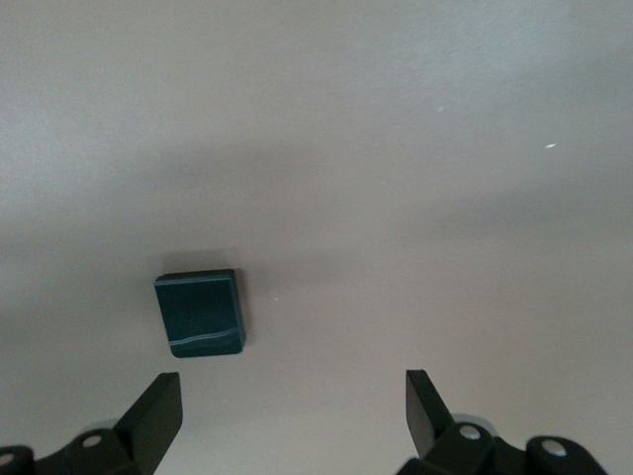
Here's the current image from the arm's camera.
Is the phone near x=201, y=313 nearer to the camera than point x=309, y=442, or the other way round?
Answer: The phone near x=201, y=313
